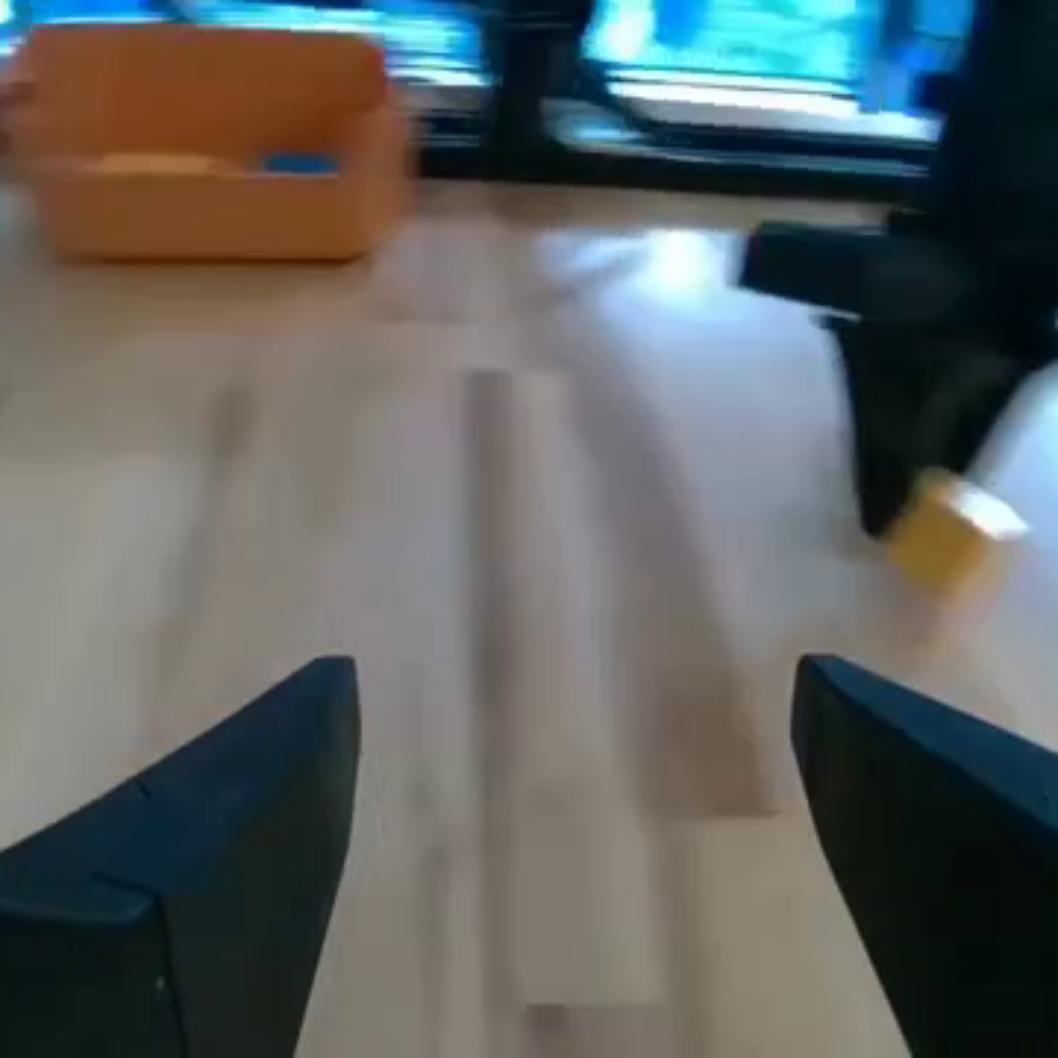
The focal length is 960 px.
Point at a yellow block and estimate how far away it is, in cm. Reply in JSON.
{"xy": [959, 527], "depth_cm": 32.7}
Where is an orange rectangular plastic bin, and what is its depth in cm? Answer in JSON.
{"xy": [195, 98], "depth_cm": 53.1}
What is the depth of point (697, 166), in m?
0.599
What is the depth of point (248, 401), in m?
0.399
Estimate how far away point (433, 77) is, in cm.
63.6
